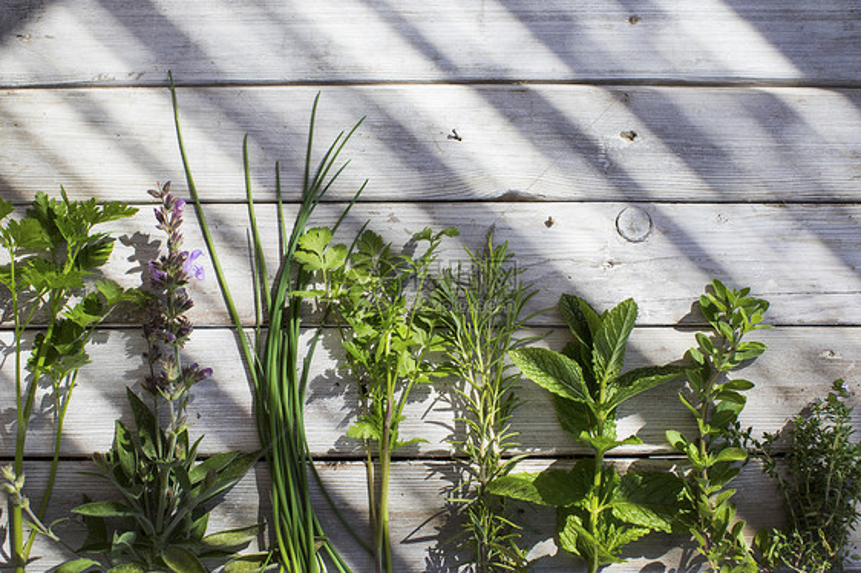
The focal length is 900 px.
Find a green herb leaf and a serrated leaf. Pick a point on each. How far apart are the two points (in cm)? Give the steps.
Green herb leaf: at (553, 373), depth ~ 48.4 cm
Serrated leaf: at (544, 486), depth ~ 48.9 cm
Gap across the image ~ 6.2 cm
Depth gap = 48.9 - 48.4 = 0.5 cm
Straight-line distance = sqrt(gap across the image**2 + depth gap**2) = sqrt(6.2**2 + 0.5**2) = 6.2 cm
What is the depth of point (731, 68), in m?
0.517
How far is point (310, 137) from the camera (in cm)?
50.6
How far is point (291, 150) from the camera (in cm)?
51.2
